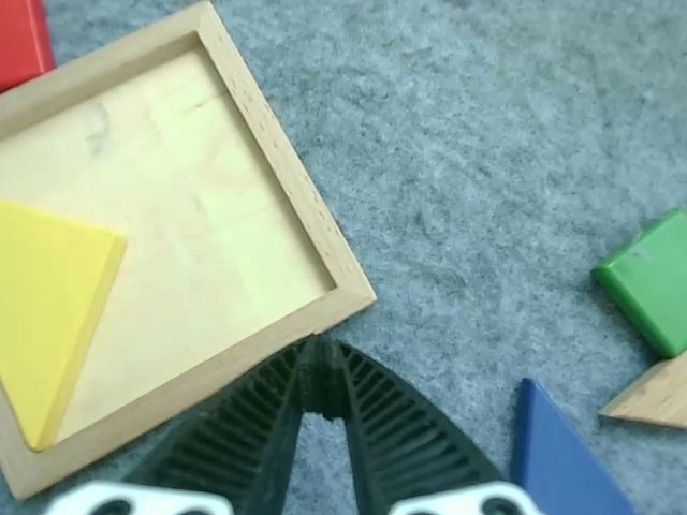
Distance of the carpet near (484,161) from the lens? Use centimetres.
17.2 centimetres.

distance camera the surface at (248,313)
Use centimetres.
15.8 centimetres.

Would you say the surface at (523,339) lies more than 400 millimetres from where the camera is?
No.

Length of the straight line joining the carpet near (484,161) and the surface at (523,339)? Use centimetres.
6.3 centimetres.

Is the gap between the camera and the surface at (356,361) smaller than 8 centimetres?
No.

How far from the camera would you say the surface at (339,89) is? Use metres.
0.176 metres.

